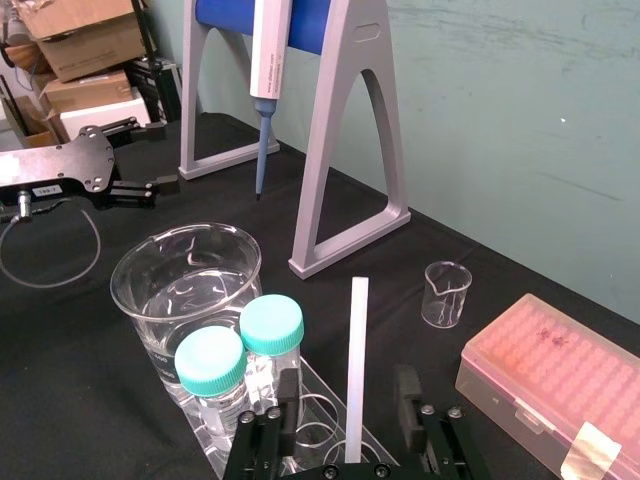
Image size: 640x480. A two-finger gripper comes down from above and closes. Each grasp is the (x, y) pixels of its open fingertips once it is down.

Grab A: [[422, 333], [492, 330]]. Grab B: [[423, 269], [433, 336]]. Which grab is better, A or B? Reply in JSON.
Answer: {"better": "B", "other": "slips"}

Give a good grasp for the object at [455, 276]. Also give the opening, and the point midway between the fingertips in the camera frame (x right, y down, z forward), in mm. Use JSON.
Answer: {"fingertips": [[409, 292], [476, 308]], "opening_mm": 60, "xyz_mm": [107, 49, 355]}

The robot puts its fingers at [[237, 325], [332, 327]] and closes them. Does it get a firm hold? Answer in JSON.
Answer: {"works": false, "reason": "misses"}

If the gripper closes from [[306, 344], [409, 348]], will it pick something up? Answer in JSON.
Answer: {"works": true}

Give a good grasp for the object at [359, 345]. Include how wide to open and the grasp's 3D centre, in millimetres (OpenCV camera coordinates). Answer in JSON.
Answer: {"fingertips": [[299, 341], [417, 352]], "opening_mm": 52, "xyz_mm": [15, 44, 173]}

